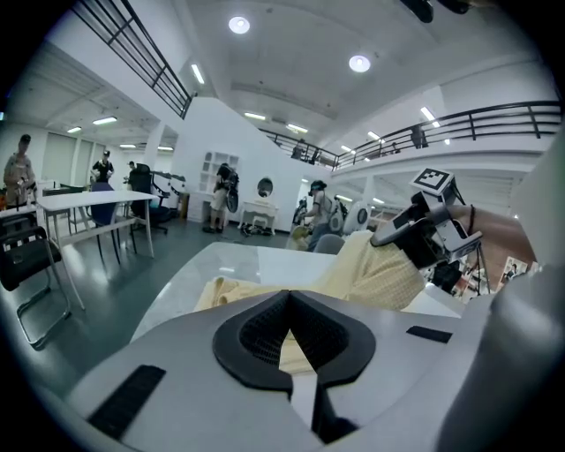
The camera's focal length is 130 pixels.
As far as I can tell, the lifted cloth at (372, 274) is 23 cm from the camera.
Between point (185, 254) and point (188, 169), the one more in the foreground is point (185, 254).
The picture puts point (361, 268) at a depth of 24 cm.
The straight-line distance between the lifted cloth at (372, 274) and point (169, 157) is 699 cm.
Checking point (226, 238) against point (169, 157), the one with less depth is point (226, 238).
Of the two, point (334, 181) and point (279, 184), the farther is point (334, 181).
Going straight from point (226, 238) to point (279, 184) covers 227 cm.
